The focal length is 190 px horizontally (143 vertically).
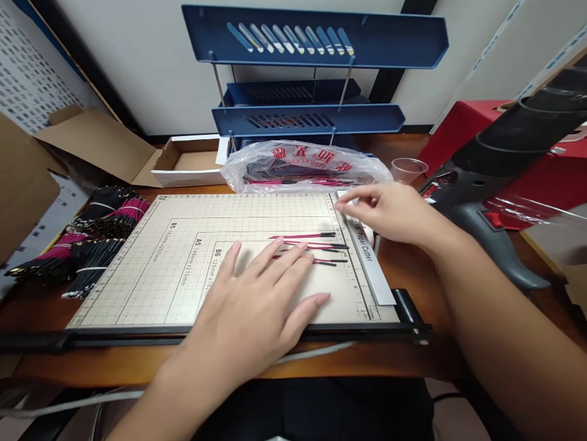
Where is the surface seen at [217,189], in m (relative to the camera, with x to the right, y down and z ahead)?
(-0.166, -0.089, 0.409)

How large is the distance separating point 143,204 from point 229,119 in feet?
0.81

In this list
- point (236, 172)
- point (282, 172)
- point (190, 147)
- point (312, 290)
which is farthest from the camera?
point (190, 147)

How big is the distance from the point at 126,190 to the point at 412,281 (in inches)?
20.07

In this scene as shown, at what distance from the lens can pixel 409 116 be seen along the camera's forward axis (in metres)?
0.62

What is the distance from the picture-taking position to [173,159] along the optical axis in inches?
18.69

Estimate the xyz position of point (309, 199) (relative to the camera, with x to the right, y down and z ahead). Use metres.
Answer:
(0.026, -0.047, 0.328)

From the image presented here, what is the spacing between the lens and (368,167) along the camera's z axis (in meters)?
0.37

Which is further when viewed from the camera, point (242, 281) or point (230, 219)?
point (230, 219)

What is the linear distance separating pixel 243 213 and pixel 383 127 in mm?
329

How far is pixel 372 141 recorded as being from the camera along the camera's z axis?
65.2 centimetres

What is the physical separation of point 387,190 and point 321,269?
0.450ft

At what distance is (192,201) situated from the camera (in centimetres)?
31.4

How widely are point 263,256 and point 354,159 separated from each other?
290 mm

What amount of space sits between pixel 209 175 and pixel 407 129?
66.9 cm

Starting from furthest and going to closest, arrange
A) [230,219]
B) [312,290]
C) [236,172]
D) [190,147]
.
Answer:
[190,147]
[236,172]
[230,219]
[312,290]

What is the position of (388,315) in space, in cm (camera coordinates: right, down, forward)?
(9.4, 12.6, 20.0)

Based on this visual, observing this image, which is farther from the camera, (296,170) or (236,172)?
(296,170)

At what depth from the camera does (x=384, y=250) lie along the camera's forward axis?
306 millimetres

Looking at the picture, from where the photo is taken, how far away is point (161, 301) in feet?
0.65

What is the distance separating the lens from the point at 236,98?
0.49m

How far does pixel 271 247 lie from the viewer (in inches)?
8.70
